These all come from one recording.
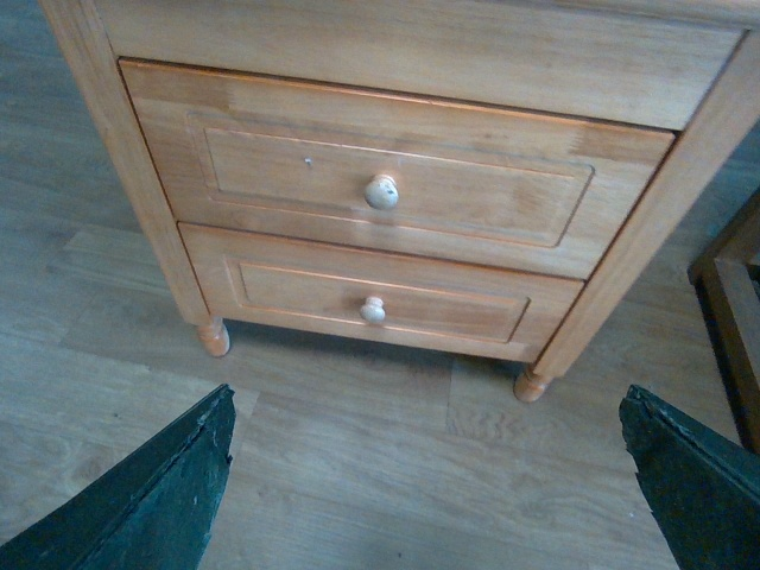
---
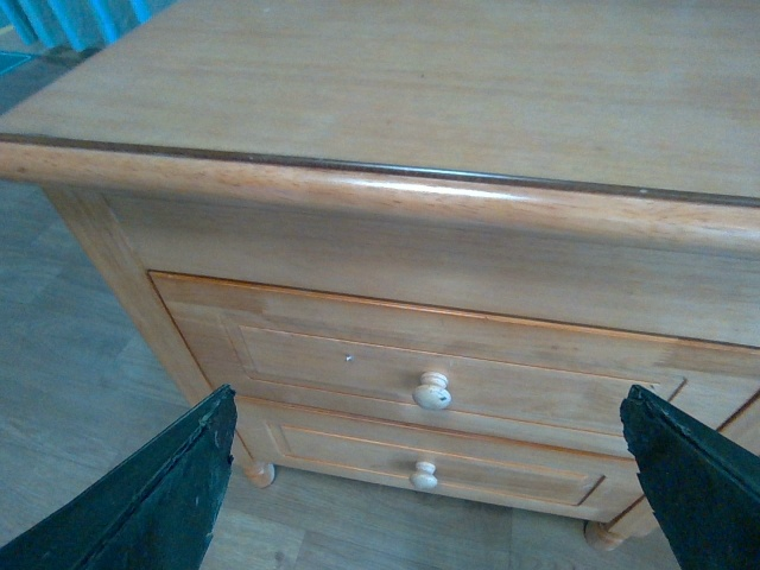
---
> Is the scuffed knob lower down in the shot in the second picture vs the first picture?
yes
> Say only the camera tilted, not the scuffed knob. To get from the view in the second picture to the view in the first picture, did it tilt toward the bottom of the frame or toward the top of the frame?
toward the bottom of the frame
